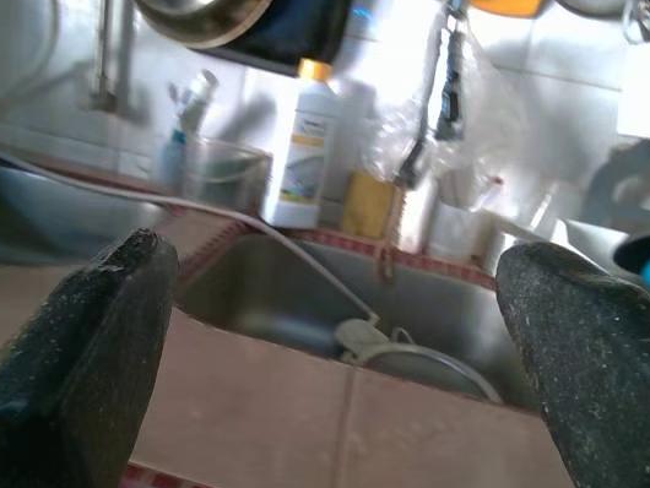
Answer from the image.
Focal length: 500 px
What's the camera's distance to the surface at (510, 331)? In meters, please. 0.101 m.
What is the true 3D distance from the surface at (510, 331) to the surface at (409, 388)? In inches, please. 11.1 in.
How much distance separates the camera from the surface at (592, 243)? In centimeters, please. 65.0 cm.
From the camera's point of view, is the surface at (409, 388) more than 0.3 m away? Yes.
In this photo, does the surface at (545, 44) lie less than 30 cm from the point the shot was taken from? No.
